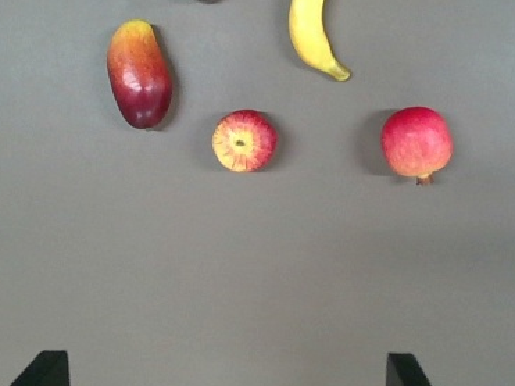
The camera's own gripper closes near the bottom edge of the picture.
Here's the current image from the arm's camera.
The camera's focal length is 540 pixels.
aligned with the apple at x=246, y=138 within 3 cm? nope
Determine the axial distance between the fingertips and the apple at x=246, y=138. It's 0.429 m.
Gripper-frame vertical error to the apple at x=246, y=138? Shift 0.068 m up.
